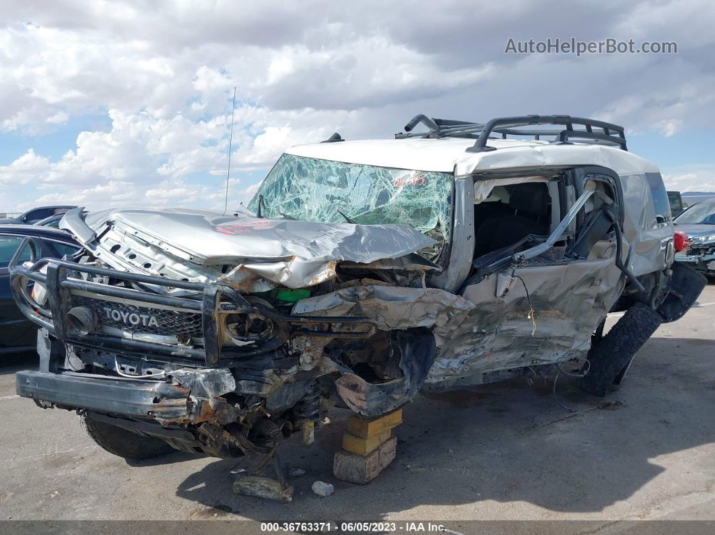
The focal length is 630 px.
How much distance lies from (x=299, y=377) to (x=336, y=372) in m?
0.30

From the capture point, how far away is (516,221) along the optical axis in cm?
514

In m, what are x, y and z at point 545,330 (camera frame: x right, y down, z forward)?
(1.40, 0.47, 4.70)

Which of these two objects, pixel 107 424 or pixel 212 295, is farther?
pixel 107 424

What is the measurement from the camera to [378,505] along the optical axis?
3.67m

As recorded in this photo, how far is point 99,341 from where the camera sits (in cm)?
335

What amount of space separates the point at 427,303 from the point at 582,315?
185 cm

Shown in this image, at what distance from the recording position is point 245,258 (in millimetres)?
3107

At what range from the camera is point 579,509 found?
368cm

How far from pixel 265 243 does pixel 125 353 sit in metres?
0.95

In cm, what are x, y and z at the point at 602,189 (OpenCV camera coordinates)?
(195, -62, 498)

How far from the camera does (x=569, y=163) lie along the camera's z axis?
4.58 metres

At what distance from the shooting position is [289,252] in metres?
3.17

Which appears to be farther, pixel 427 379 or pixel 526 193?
pixel 526 193

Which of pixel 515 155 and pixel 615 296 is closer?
pixel 515 155

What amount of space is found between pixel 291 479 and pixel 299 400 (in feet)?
2.61

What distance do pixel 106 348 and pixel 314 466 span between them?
1.64m

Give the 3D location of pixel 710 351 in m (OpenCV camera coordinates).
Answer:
(3.97, 0.95, 7.05)

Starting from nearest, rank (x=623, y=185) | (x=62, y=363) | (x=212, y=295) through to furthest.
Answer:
(x=212, y=295) → (x=62, y=363) → (x=623, y=185)

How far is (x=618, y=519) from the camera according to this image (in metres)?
3.55

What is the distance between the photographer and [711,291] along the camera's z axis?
438 inches

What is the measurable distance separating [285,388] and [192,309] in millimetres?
665

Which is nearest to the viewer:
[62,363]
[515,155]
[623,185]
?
[62,363]
